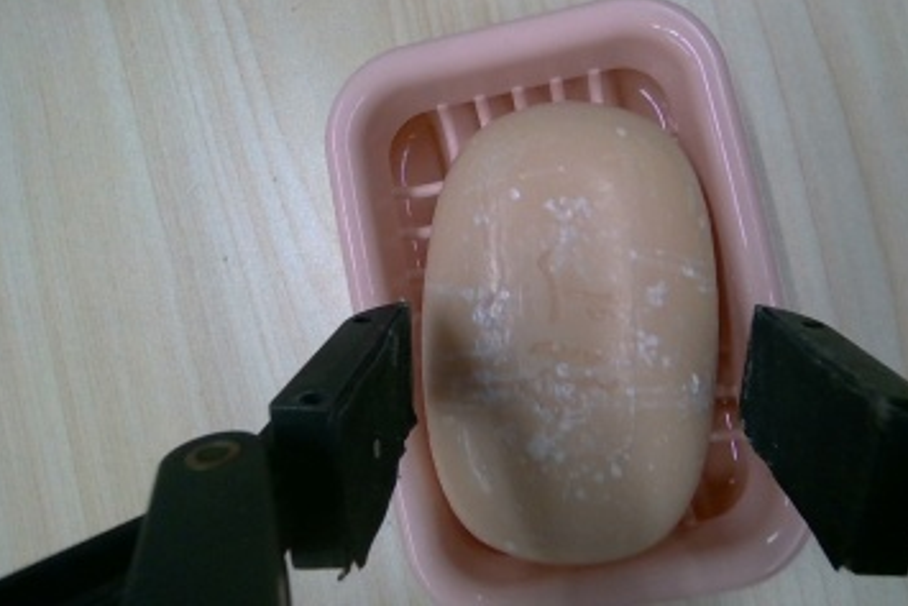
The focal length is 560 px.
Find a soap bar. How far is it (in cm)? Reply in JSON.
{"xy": [571, 279], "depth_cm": 9.6}
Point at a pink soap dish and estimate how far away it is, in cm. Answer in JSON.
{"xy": [625, 52], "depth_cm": 11.1}
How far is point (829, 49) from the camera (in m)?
0.138
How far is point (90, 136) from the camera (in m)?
0.153
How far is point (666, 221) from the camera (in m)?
0.097
